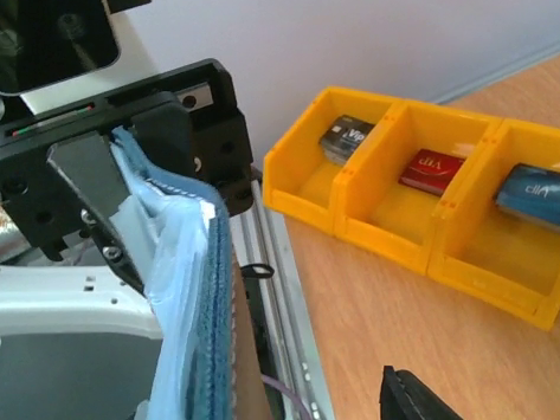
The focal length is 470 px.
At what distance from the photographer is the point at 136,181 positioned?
0.486ft

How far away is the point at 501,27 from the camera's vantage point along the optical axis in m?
0.648

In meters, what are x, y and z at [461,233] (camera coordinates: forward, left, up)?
(0.462, -0.182, -0.024)

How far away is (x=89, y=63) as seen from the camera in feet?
0.496

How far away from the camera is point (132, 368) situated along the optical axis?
1.858 feet

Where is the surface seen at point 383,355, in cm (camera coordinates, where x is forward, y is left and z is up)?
(45.7, -10.3, -14.6)

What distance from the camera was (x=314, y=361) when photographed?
1.586 ft

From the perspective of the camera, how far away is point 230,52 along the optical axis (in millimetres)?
606

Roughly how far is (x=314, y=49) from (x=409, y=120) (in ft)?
0.543

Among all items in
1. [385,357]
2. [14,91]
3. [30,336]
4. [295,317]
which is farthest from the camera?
[30,336]

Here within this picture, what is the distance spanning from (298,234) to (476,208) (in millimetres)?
219

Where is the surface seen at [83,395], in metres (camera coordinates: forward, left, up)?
(0.570, 0.244, -0.231)

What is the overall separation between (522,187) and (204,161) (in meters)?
0.399

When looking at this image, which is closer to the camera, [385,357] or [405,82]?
[385,357]

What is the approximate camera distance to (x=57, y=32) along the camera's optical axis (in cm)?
13.9

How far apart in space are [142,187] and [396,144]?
449 mm

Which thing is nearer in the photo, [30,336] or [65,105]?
[65,105]

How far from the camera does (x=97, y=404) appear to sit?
0.554 meters

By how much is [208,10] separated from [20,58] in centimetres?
46.4

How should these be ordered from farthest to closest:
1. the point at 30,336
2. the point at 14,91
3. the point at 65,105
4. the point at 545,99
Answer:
1. the point at 30,336
2. the point at 545,99
3. the point at 65,105
4. the point at 14,91

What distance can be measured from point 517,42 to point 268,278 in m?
0.493

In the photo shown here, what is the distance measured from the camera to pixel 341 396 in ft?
1.470

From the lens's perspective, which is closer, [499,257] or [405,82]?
[499,257]
